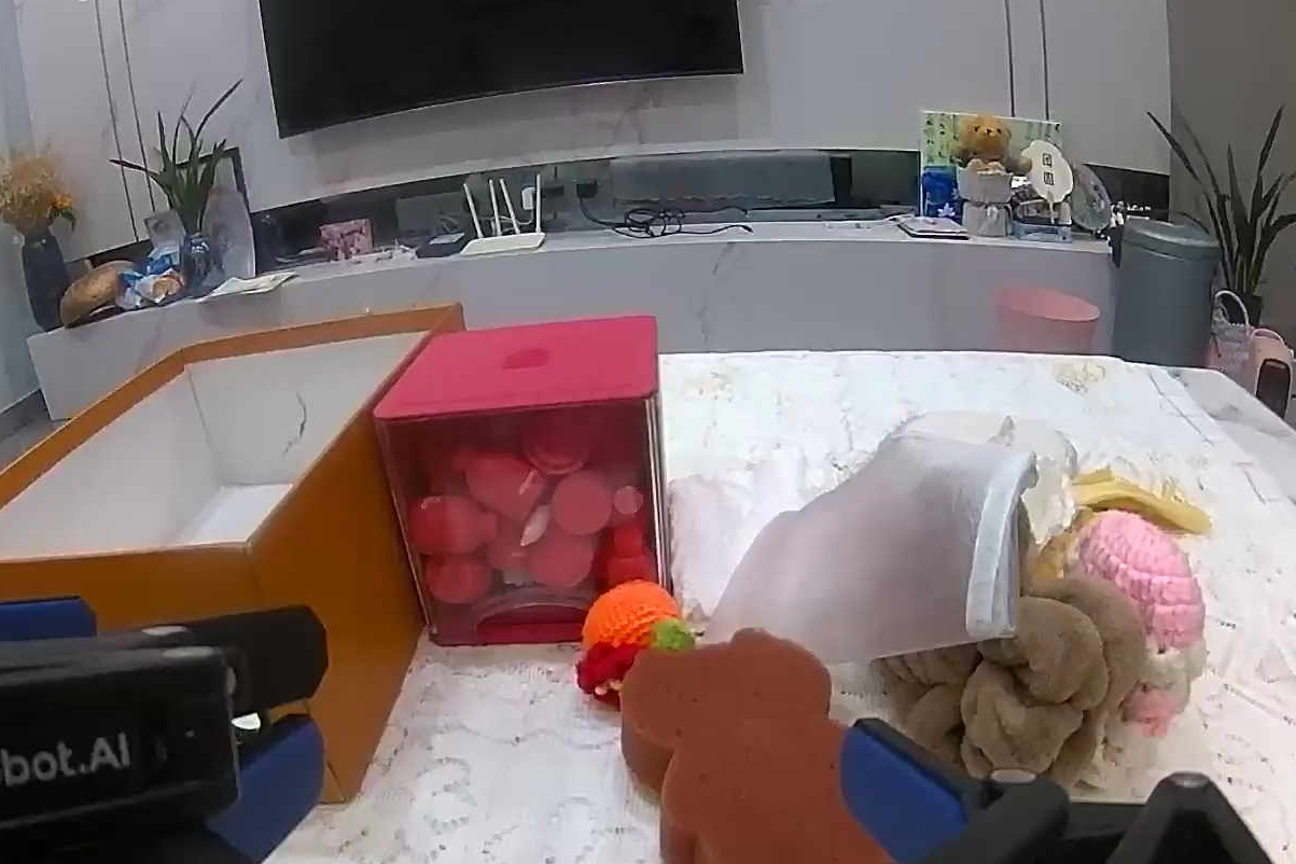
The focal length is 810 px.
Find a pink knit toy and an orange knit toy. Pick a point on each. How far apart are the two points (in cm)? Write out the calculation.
Pink knit toy: at (1148, 582), depth ≈ 21.5 cm
Orange knit toy: at (631, 614), depth ≈ 31.4 cm
Gap across the image ≈ 16.5 cm
Depth gap = 31.4 − 21.5 = 9.9 cm
Distance = √(gap across the image² + depth gap²) = √(16.5² + 9.9²) = 19.2 cm
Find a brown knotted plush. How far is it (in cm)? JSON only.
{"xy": [1030, 679], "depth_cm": 21.3}
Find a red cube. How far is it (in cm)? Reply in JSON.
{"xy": [534, 496], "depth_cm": 33.3}
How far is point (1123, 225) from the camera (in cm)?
139.6
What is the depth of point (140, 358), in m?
2.044
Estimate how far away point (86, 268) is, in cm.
210.4
